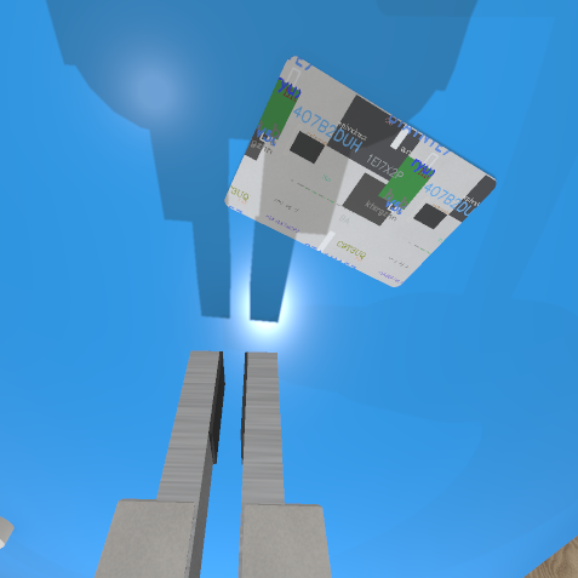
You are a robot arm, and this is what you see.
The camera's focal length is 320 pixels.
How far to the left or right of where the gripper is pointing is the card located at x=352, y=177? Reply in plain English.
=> To line the gripper up with the card located at x=352, y=177, it needs to move 4.4 cm to the right.
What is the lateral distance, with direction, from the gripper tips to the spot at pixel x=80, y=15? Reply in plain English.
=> Measured left/right from the fingertips, the spot at pixel x=80, y=15 sits 4.4 cm to the left.
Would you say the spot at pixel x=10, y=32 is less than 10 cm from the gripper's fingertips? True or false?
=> False.
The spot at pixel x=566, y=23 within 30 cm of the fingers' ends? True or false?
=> True.
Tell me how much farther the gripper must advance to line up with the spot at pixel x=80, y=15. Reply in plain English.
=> In the gripper's forward direction, the gap from the tips to the spot at pixel x=80, y=15 measures 2.9 cm.
